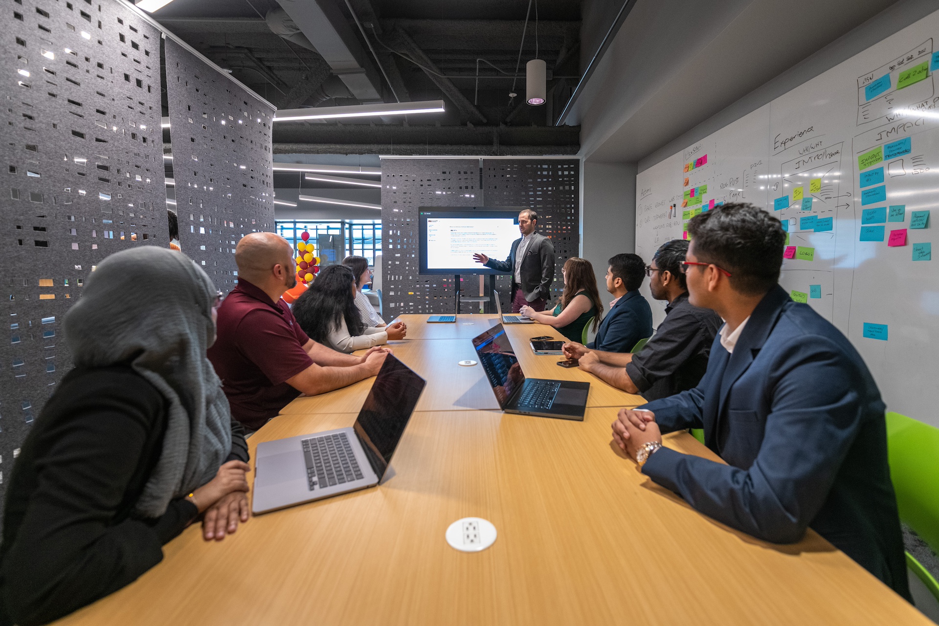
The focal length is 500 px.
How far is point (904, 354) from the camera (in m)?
1.670
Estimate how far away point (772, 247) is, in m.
1.020
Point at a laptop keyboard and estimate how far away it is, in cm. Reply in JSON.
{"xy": [329, 461], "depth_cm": 106.2}
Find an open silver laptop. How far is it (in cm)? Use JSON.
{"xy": [338, 447], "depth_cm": 112.4}
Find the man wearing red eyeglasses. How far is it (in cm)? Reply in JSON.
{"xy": [774, 409], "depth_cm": 87.4}
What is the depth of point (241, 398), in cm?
153.0
